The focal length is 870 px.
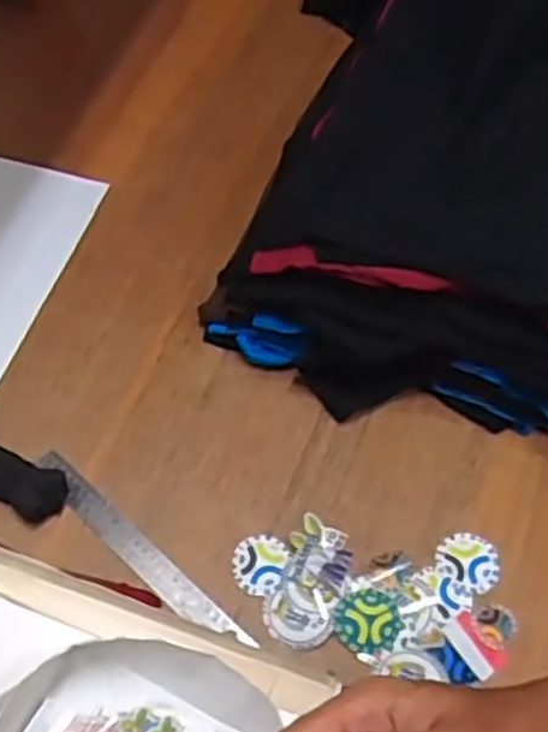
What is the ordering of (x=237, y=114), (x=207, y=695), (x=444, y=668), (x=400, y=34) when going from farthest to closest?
1. (x=400, y=34)
2. (x=237, y=114)
3. (x=444, y=668)
4. (x=207, y=695)

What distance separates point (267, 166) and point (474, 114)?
0.23 metres

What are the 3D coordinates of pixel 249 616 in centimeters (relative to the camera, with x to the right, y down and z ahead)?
(-2.1, 21.5, 73.9)

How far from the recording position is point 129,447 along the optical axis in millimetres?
813

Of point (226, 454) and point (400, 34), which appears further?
point (400, 34)

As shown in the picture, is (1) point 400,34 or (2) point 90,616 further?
(1) point 400,34

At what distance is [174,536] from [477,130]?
523 millimetres

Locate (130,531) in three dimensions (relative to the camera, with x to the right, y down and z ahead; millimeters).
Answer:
(-130, 150, 778)

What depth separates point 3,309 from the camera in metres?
1.08

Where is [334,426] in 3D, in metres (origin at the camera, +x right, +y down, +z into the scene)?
(0.058, 0.058, 0.838)

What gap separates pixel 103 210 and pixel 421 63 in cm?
48.4

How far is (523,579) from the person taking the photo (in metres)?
0.76

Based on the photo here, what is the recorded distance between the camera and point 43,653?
554 mm

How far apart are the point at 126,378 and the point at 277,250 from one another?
0.652ft

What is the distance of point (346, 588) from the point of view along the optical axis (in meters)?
0.75

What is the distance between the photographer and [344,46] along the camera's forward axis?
1.13 m

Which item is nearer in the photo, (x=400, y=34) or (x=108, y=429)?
(x=108, y=429)

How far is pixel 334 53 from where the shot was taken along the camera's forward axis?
112.5 cm

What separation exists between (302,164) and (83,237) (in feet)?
0.87

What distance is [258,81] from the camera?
1100 millimetres

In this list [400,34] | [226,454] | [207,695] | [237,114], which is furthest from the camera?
[400,34]

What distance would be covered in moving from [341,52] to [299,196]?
13.39 inches

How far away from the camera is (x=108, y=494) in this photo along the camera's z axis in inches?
31.30
